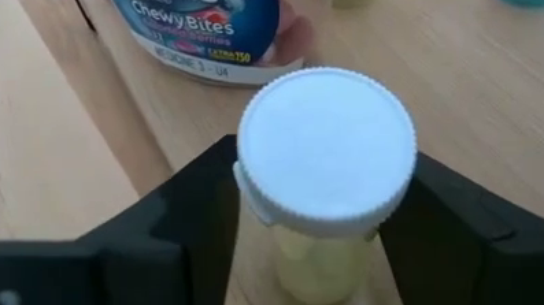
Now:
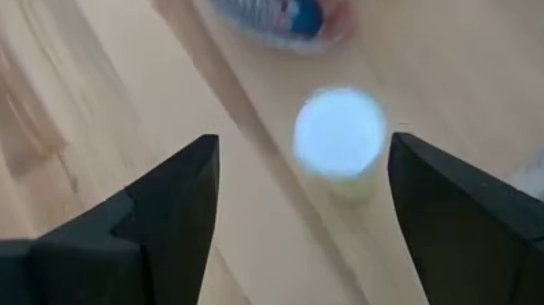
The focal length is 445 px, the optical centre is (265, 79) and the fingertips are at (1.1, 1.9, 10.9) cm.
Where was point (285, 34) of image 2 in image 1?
[221, 57]
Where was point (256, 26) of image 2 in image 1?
[181, 46]
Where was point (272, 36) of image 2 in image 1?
[202, 60]
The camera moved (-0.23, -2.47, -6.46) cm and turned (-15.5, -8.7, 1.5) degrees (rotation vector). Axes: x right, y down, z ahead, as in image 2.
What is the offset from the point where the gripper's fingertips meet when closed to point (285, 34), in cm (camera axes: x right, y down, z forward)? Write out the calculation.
Match in image 1: (221, 57)
Lens distortion: small
Without the rotation = (221, 57) rotated by (15.5, 8.7, -1.5) degrees = (286, -68)
Disparity in y = -68 - 34 = -102 px
Pixels from centre = -68 - 79 = -147 px
Depth = (focal length * move down - pixels from centre * move ahead) / disparity = (445 * (-2.47) - (-147) * (-6.46)) / (-102) = (-1099.15 - 949.62) / (-102) = -2048.77 / (-102) = 20.1 cm
Right of the camera = (x - centre x) * depth / focal length = (285 - 265) * 20.1 / 445 = 0.9 cm
Down from the camera = (y - centre y) * depth / focal length = (34 - 79) * 20.1 / 445 = -2.0 cm
Offset = (right, down, depth) - fingertips = (0.9, -2.0, 20.1) - (1.1, 1.9, 10.9) = (-0.2, -3.9, 9.2) cm
Between the fingers? no
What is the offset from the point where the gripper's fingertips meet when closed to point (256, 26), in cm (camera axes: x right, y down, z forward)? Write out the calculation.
Match in image 1: (181, 46)
Lens distortion: small
Without the rotation = (181, 46) rotated by (15.5, 8.7, -1.5) degrees = (245, -78)
Disparity in y = -78 - 26 = -104 px
Pixels from centre = -78 - 79 = -157 px
Depth = (focal length * move down - pixels from centre * move ahead) / disparity = (445 * (-2.47) - (-157) * (-6.46)) / (-104) = (-1099.15 - 1014.22) / (-104) = -2113.37 / (-104) = 20.3 cm
Right of the camera = (x - centre x) * depth / focal length = (256 - 265) * 20.3 / 445 = -0.4 cm
Down from the camera = (y - centre y) * depth / focal length = (26 - 79) * 20.3 / 445 = -2.4 cm
Offset = (right, down, depth) - fingertips = (-0.4, -2.4, 20.3) - (1.1, 1.9, 10.9) = (-1.5, -4.3, 9.4) cm
Between the fingers? no
